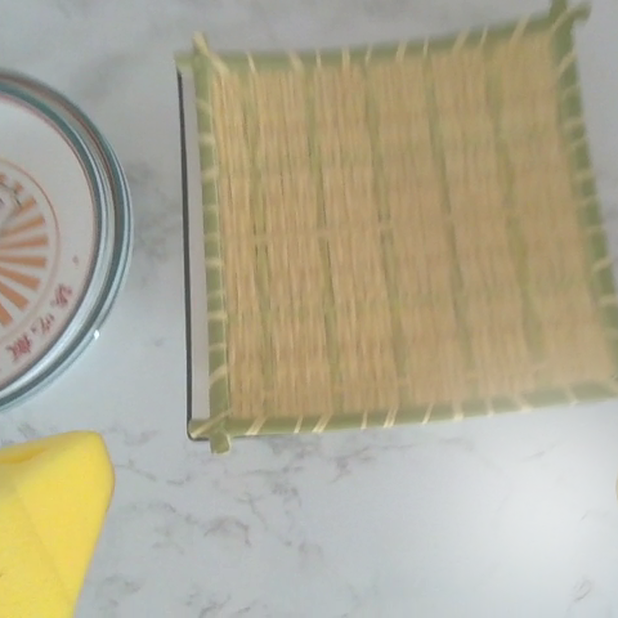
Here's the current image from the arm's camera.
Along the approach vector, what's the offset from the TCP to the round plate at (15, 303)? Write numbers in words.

Sixteen centimetres

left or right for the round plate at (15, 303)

Left

